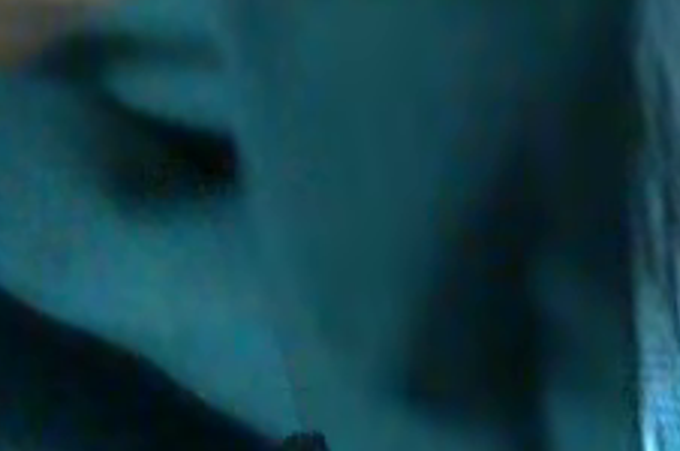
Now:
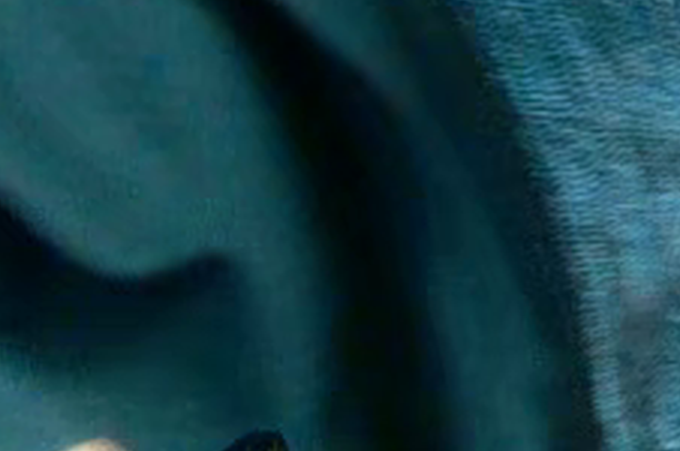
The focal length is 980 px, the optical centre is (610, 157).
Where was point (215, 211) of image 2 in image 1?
out of view
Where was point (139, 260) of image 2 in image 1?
out of view
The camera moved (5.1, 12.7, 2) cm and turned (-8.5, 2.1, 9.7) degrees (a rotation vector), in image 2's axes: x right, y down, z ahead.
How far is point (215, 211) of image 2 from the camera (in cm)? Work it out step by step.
Same point in image 1: out of view, so can't triangulate
Depth by eye ≈ 16.8 cm
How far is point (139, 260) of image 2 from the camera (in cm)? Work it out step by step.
Same point in image 1: out of view, so can't triangulate
Depth by eye ≈ 17.9 cm
